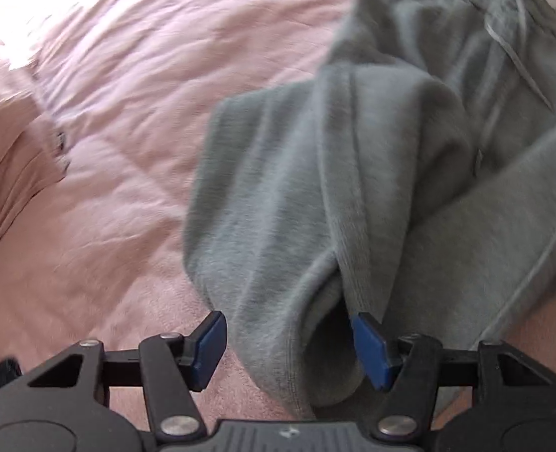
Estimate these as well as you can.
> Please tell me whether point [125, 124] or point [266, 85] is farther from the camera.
point [125, 124]
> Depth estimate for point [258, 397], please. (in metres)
0.272 metres
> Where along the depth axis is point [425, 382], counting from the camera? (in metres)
0.074 metres
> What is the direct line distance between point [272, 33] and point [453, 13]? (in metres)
0.222 metres
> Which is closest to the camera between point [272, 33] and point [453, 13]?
point [453, 13]
